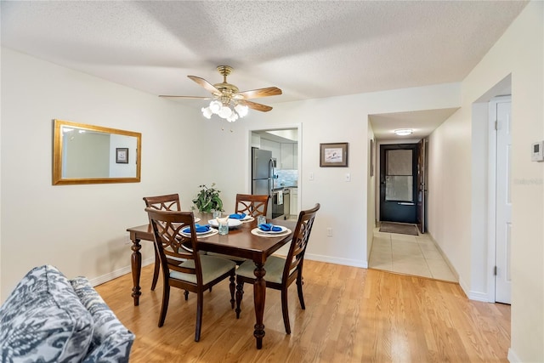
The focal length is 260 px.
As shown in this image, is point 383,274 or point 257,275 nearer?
point 257,275

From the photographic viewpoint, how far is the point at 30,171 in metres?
2.31

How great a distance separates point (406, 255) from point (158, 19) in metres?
4.07

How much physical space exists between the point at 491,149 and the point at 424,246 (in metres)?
2.36

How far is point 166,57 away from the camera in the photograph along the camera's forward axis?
231cm

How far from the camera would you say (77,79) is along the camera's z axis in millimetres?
2645

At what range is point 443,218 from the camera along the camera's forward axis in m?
3.77

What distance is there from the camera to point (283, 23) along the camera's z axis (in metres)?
1.79

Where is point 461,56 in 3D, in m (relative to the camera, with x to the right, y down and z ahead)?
(1.66, -1.09, 2.26)

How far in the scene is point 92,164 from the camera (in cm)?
279

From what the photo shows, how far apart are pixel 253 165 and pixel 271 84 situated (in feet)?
5.33

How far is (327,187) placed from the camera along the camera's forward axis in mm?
3543

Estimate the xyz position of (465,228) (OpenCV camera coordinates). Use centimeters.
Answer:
(202, 49, 269)

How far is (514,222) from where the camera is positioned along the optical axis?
5.49ft

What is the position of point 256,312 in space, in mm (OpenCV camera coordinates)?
(-110, 916, 1805)

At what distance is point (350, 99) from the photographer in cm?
339

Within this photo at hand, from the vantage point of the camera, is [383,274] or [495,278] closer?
[495,278]

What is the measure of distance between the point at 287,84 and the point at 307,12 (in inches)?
52.6

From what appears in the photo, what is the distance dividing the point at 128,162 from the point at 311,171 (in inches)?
93.1

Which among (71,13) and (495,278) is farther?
(495,278)

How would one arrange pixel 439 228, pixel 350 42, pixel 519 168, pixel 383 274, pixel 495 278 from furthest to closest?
1. pixel 439 228
2. pixel 383 274
3. pixel 495 278
4. pixel 350 42
5. pixel 519 168

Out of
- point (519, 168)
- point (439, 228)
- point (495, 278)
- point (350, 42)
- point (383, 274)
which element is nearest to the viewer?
point (519, 168)

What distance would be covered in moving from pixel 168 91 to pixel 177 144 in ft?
2.72
